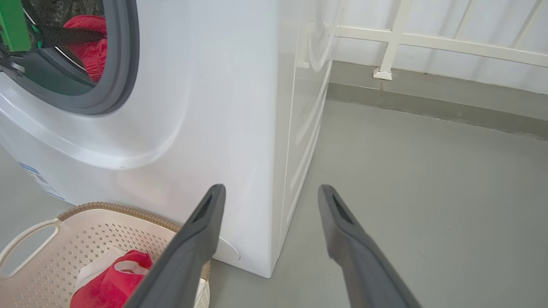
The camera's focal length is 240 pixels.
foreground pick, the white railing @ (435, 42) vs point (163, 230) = Point (163, 230)
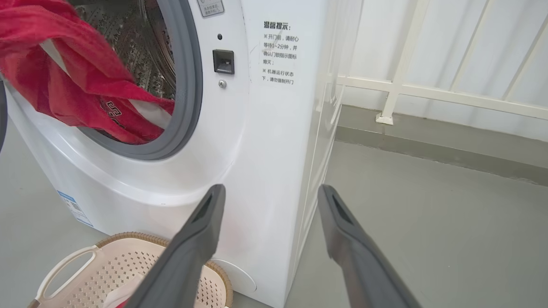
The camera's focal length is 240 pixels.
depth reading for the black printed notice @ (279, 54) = 0.19 m
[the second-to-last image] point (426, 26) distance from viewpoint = 0.87 m
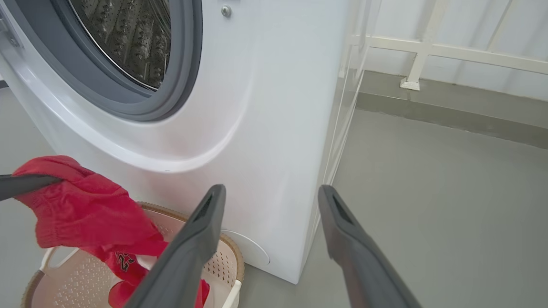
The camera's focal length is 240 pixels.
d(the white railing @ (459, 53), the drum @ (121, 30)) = 1.00 m
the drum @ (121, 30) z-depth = 0.46 m
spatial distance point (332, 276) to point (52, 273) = 0.46 m
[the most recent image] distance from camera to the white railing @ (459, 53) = 0.79 m
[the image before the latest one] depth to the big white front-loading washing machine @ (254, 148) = 0.24 m
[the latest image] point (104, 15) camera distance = 0.42 m
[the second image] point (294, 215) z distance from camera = 0.28 m
